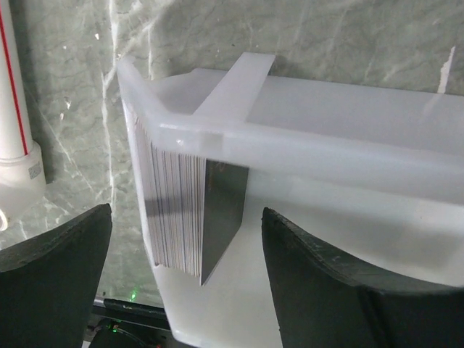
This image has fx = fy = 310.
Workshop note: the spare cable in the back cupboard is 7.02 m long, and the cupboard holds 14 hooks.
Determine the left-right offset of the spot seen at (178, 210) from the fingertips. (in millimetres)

Left 2 mm.

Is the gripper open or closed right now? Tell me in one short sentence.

The gripper is open.

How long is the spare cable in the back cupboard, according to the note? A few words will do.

7.02 m long

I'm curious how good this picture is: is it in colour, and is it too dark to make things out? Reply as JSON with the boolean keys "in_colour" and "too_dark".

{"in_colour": true, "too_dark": false}

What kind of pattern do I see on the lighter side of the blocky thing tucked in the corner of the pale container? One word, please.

Striped

